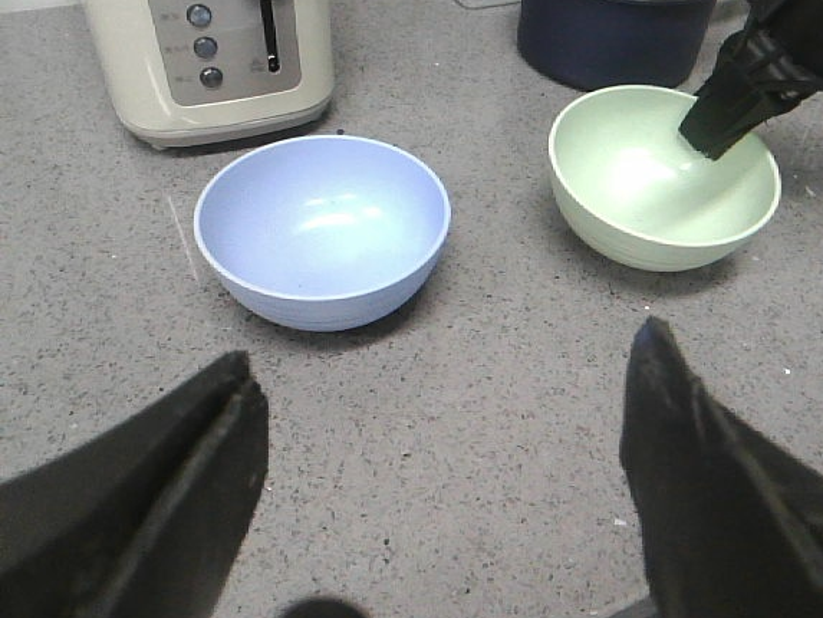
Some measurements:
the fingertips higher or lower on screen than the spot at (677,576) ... Higher.
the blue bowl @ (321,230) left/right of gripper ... Left.
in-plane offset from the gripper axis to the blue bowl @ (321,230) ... Left by 3.1 in and down by 2.6 in.
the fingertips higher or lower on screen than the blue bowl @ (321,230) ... Lower.
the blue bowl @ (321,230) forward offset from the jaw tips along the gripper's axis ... 12.2 in.
